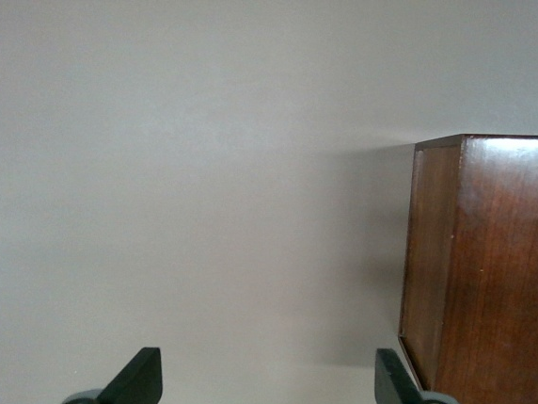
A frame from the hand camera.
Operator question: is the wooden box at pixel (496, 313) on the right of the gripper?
Yes
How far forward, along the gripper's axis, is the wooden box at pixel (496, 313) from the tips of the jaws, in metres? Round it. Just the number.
0.25
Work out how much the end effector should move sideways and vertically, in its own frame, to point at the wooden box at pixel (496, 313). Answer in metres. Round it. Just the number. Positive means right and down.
0.25, 0.06
